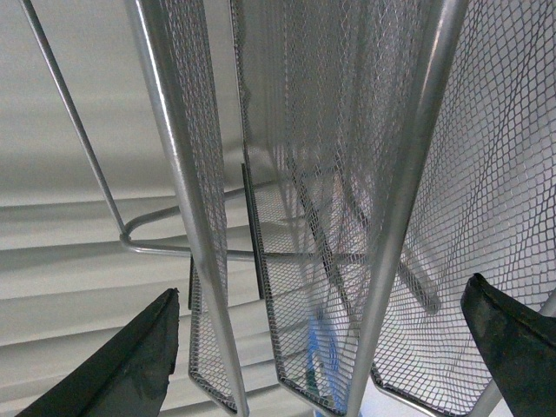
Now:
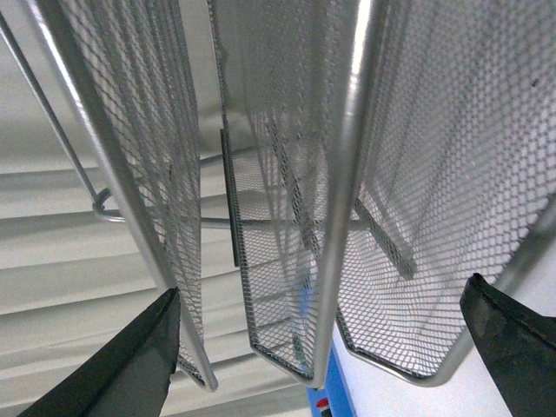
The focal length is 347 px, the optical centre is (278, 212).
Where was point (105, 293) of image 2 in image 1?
[118, 323]
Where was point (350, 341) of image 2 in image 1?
[378, 377]
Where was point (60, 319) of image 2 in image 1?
[71, 348]
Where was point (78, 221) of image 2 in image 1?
[99, 250]
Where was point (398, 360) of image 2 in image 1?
[429, 398]
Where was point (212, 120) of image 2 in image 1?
[233, 155]
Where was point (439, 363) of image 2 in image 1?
[473, 402]
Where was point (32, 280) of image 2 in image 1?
[48, 308]
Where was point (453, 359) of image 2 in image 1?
[489, 399]
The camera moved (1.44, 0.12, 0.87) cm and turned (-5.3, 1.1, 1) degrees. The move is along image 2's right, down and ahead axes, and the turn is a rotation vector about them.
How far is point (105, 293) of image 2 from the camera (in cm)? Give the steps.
Match in image 1: (118, 323)
Lens distortion: small
Without the rotation = (118, 323) rotated by (5.3, -1.1, -1) degrees = (116, 292)
Disparity in x = 116 - 105 = 11 px
Pixels from centre = 116 - 278 = -162 px
Depth = (focal length · move right - pixels from centre · move ahead) / disparity = (347 · 1.44 - (-162) · 0.87) / 11 = (499.68 - (-140.94)) / 11 = 640.62 / 11 = 58.2 cm
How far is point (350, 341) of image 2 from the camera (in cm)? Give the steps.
Match in image 1: (378, 377)
Lens distortion: small
Without the rotation = (378, 377) rotated by (5.3, -1.1, -1) degrees = (370, 337)
Disparity in x = 370 - 350 = 20 px
Pixels from centre = 370 - 278 = 92 px
Depth = (focal length · move right - pixels from centre · move ahead) / disparity = (347 · 1.44 - 92 · 0.87) / 20 = (499.68 - 80.04) / 20 = 419.64 / 20 = 21.0 cm
